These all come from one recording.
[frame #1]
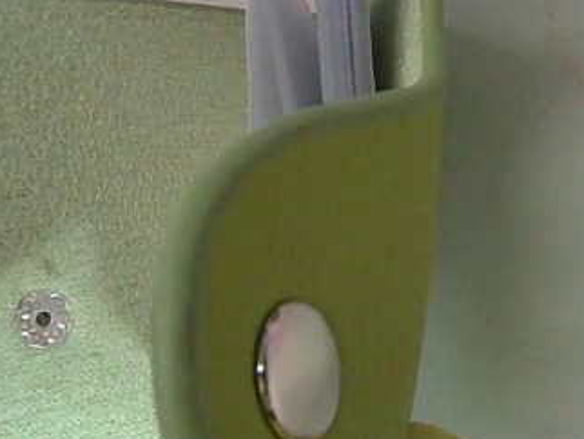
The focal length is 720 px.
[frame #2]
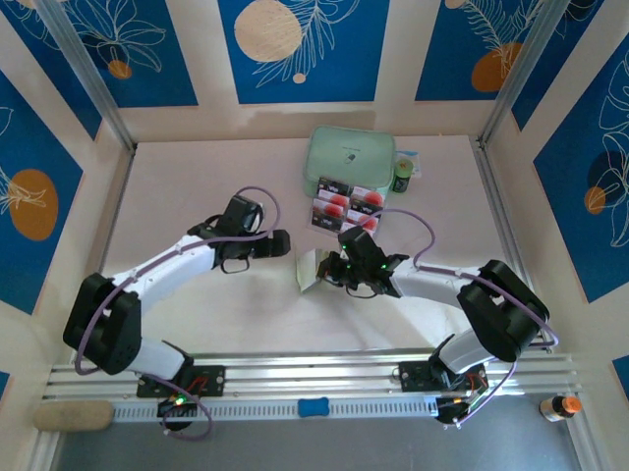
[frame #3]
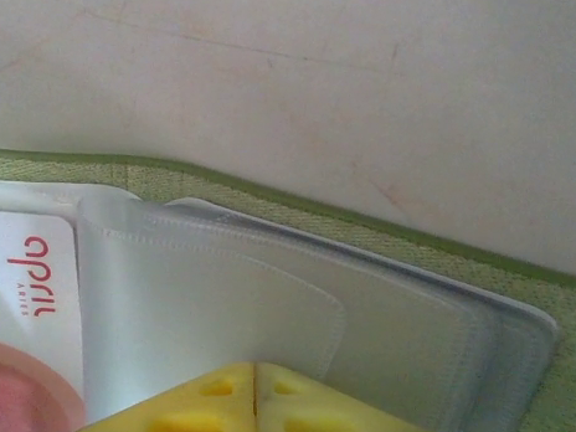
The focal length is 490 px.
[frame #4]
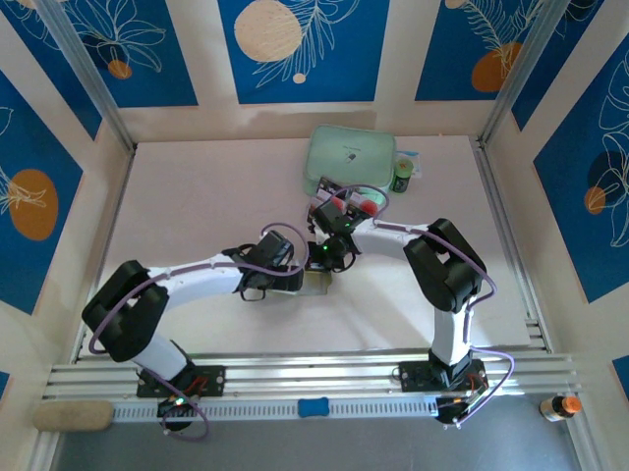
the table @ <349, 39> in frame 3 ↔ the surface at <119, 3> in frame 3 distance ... 46 mm
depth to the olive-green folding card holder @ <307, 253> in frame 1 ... 59 mm
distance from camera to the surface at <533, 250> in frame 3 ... 72 mm
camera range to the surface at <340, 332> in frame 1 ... 62 mm
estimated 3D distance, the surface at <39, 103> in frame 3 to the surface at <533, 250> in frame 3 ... 105 mm
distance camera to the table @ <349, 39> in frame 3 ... 73 mm
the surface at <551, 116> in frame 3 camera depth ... 65 mm
